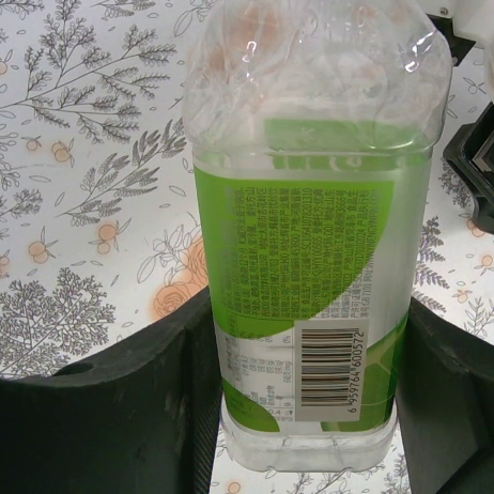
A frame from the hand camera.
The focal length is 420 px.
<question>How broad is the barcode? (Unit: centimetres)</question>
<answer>1.6 cm</answer>
